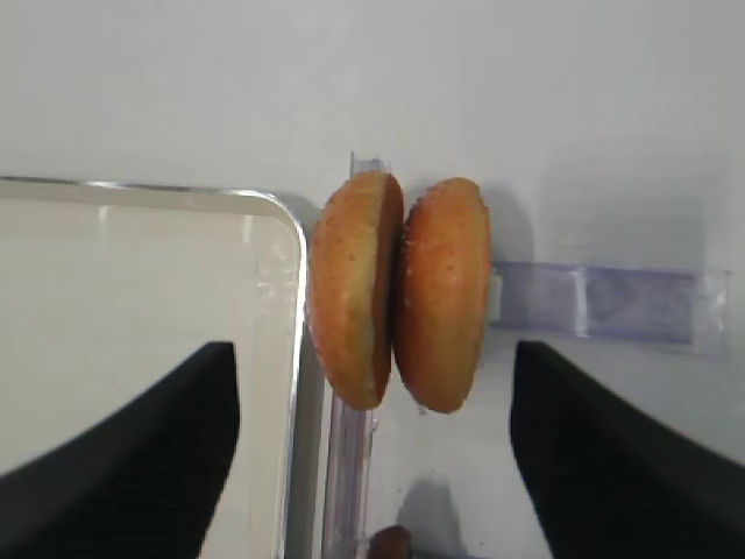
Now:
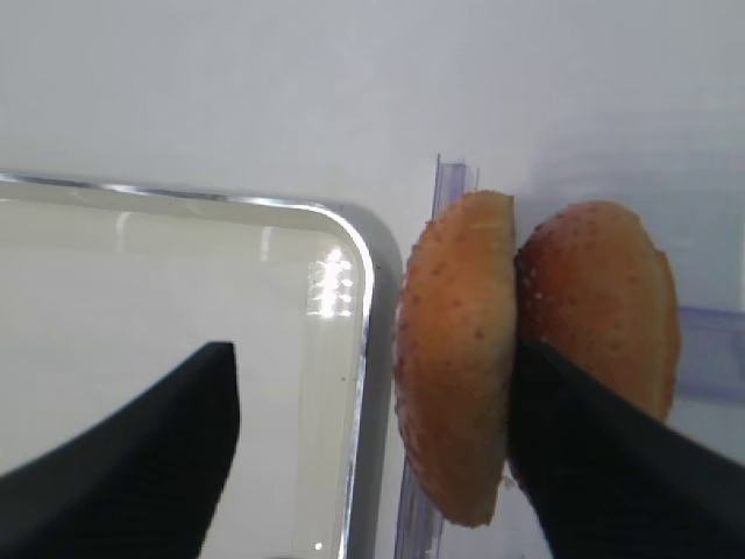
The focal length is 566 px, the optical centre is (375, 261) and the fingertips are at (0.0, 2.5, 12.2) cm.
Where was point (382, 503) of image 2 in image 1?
[320, 435]
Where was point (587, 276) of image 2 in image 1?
[435, 225]
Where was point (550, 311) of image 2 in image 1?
[413, 252]
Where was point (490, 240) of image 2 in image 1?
[366, 199]
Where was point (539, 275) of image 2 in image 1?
[410, 229]
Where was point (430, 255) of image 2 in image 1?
[327, 212]
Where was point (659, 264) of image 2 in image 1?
[482, 215]
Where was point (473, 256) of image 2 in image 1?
[353, 210]
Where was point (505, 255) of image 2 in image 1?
[376, 209]
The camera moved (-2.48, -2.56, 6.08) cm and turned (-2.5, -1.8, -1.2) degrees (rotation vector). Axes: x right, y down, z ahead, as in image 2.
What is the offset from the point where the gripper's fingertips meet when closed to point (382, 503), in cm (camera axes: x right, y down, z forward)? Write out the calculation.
In image 1: (320, 435)
Lens distortion: small
Corrected for the turn = (320, 435) rotated by (2.5, 1.8, 1.2) degrees = (335, 407)
Parallax in y = 407 - 503 = -96 px
Pixels from centre = 407 - 261 = 146 px
Depth = (focal length × move down - pixels from centre × move ahead) / parallax = (566 × (-2.56) - 146 × 6.08) / (-96) = (-1448.96 - 887.68) / (-96) = -2336.64 / (-96) = 24.3 cm
Right of the camera = (x - centre x) × depth / focal length = (382 - 375) × 24.3 / 566 = 0.3 cm
Down from the camera = (y - centre y) × depth / focal length = (503 - 261) × 24.3 / 566 = 10.4 cm
Offset = (right, down, depth) - fingertips = (0.3, 10.4, 24.3) - (0.0, 2.5, 12.2) = (0.3, 7.9, 12.1) cm
Between the fingers? no
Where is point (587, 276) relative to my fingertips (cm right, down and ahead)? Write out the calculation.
In image 1: (435, 225)
Lens distortion: small
Corrected for the turn = (435, 225) rotated by (2.5, 1.8, 1.2) degrees = (454, 201)
Parallax in x = 454 - 587 = -133 px
Pixels from centre = 454 - 375 = 79 px
Depth = (focal length × move right - pixels from centre × move ahead) / parallax = (566 × (-2.48) - 79 × 6.08) / (-133) = (-1403.68 - 480.32) / (-133) = -1884 / (-133) = 14.2 cm
Right of the camera = (x - centre x) × depth / focal length = (587 - 375) × 14.2 / 566 = 5.3 cm
Down from the camera = (y - centre y) × depth / focal length = (276 - 261) × 14.2 / 566 = 0.4 cm
Offset = (right, down, depth) - fingertips = (5.3, 0.4, 14.2) - (0.0, 2.5, 12.2) = (5.3, -2.1, 2.0) cm
Between the fingers? no
